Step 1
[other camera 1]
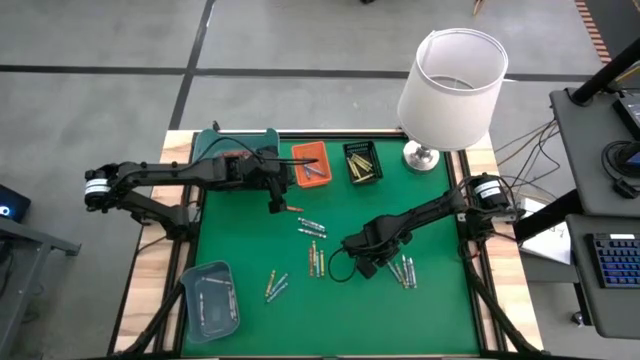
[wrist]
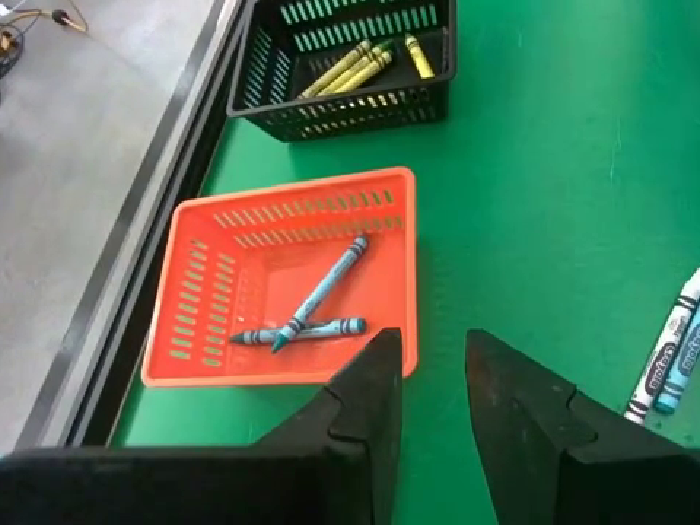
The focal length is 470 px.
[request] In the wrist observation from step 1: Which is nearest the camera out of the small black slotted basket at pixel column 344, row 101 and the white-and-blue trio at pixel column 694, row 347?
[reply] white-and-blue trio
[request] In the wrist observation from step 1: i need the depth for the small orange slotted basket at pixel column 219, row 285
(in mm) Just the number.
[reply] 319
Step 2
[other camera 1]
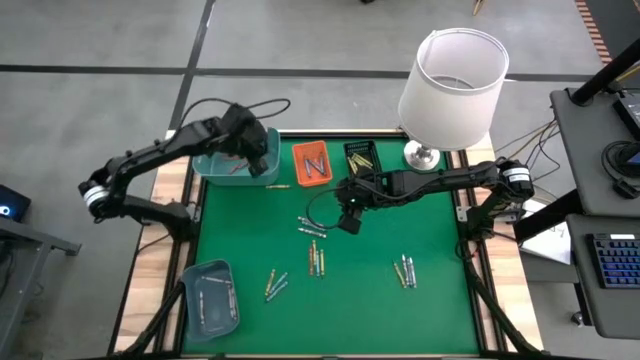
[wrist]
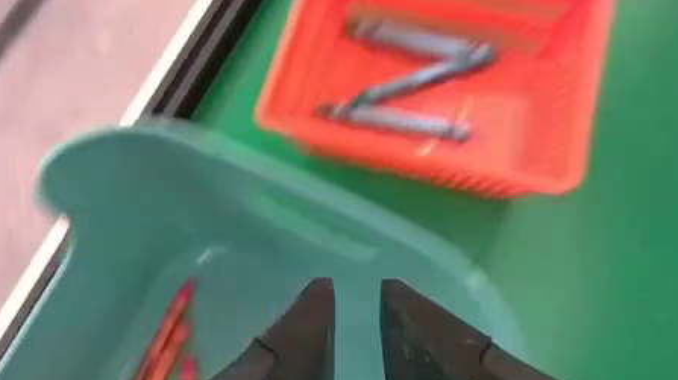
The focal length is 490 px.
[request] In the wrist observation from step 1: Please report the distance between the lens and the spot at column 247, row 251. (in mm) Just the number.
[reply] 337
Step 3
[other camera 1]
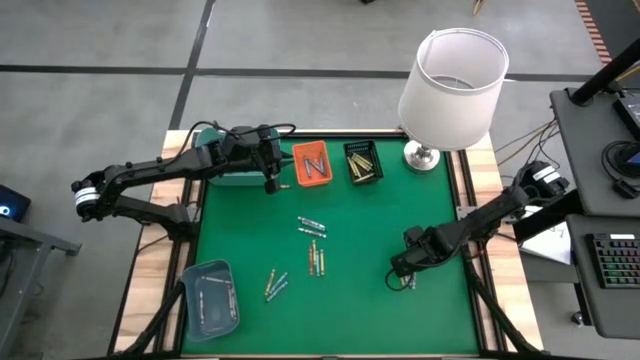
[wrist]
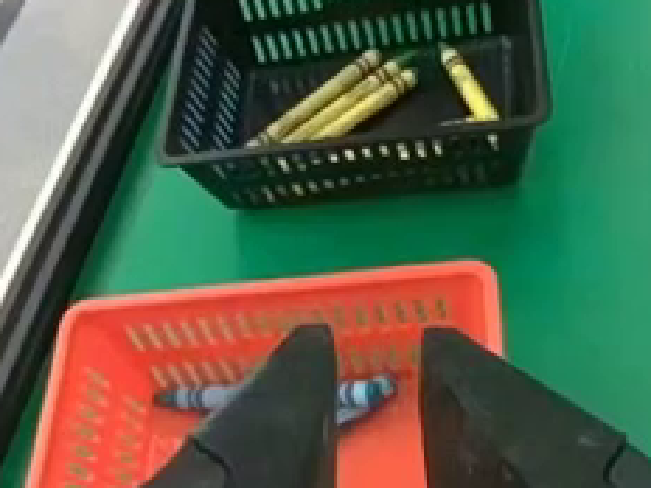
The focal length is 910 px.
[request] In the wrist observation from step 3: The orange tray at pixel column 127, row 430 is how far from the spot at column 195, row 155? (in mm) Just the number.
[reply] 108
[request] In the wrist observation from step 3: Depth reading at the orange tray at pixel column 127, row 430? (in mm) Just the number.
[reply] 339
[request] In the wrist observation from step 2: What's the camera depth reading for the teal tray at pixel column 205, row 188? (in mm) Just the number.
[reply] 205
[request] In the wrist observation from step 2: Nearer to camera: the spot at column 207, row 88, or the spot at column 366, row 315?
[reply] spot at column 366, row 315
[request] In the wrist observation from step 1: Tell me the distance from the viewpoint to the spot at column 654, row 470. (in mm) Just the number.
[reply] 39
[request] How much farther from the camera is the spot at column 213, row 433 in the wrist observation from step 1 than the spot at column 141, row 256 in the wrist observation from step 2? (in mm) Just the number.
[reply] 55
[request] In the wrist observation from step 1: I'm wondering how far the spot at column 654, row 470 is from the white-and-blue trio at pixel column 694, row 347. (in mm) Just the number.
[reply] 227
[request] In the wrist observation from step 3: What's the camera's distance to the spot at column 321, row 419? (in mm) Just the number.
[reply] 81
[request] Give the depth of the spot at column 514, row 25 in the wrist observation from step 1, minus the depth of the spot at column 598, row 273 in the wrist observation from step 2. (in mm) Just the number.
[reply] 68
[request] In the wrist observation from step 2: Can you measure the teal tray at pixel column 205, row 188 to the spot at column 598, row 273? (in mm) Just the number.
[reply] 210
